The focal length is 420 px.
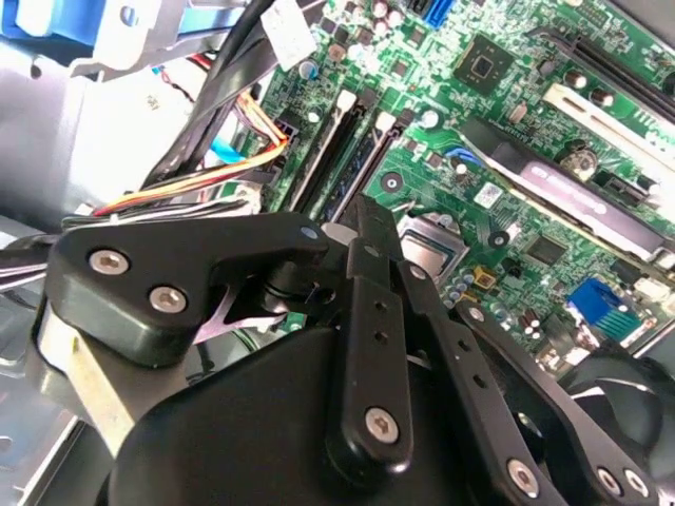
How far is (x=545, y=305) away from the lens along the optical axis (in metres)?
0.272

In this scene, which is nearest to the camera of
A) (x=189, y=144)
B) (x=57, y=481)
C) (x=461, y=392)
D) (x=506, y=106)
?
(x=461, y=392)

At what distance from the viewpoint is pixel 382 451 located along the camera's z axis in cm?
6.1

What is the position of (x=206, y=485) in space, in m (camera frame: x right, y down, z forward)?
(-0.016, 0.030, 0.052)

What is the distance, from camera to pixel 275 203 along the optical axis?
232 mm

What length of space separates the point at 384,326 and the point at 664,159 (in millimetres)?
211

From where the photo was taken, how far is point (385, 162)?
22.5 centimetres

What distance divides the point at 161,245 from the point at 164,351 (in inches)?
0.94

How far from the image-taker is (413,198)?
0.768ft

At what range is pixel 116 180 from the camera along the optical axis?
0.247 metres

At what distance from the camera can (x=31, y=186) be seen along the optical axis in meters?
0.250

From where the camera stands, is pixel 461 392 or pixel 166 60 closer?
pixel 461 392

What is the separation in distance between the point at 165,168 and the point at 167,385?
0.403 feet

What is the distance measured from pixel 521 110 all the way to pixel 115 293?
0.671ft

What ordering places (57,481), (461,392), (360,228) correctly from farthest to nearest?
(57,481), (360,228), (461,392)

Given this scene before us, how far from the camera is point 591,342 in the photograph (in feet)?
0.849

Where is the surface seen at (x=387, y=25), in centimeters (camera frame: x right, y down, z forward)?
(2.3, -10.2, 18.9)

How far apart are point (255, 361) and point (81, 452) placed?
0.251m

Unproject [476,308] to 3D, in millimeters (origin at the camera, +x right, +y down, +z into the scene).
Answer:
(43, 18, 128)

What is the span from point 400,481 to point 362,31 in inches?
7.33

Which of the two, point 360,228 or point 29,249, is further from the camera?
point 29,249

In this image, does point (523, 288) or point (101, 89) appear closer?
point (101, 89)

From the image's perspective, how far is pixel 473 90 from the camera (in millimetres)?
205
